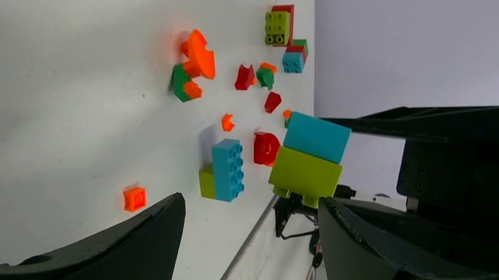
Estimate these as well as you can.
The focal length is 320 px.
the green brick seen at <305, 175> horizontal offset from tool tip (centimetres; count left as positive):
-2.6
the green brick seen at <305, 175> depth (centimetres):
15.3
